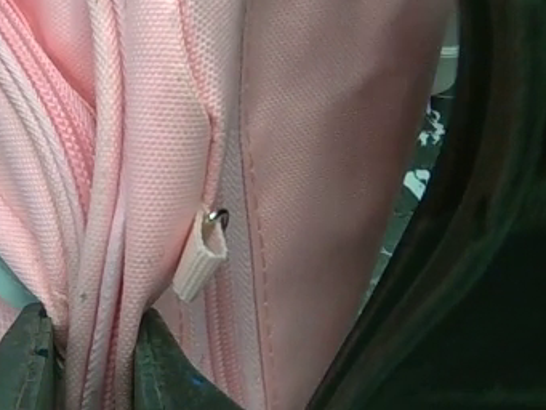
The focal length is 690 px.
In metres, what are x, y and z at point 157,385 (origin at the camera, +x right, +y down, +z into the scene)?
(-0.016, 0.025, 0.094)

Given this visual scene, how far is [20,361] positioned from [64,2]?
0.07 metres

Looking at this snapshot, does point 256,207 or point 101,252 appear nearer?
point 101,252

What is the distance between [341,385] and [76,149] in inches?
3.00

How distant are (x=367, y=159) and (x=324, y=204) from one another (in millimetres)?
16

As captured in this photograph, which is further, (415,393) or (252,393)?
(252,393)

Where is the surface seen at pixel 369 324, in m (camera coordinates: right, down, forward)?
(0.020, 0.026, 0.155)

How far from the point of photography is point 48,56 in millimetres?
135

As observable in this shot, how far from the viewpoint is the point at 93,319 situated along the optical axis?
0.410 ft

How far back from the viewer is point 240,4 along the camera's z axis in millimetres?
125

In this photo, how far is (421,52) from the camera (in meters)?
0.18

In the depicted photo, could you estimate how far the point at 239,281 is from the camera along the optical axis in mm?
159

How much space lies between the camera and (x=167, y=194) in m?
0.12

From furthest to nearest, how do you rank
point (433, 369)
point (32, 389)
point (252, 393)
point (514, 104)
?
point (252, 393) > point (433, 369) > point (514, 104) > point (32, 389)

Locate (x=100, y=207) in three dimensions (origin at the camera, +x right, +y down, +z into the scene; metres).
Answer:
(-0.030, 0.000, 0.119)

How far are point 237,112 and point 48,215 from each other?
42 millimetres

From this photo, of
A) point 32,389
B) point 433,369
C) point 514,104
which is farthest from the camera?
point 433,369

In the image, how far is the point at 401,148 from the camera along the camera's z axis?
187mm

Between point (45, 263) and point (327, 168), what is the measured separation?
71 mm

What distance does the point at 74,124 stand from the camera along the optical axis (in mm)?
132

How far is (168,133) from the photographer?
116 millimetres

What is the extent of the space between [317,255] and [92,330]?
6.9cm
